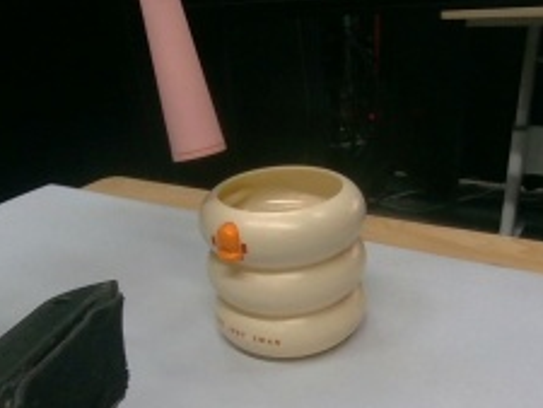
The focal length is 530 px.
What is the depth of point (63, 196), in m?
0.633
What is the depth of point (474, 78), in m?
1.675
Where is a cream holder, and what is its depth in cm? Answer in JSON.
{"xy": [305, 317], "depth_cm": 31.6}
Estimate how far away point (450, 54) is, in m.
1.569
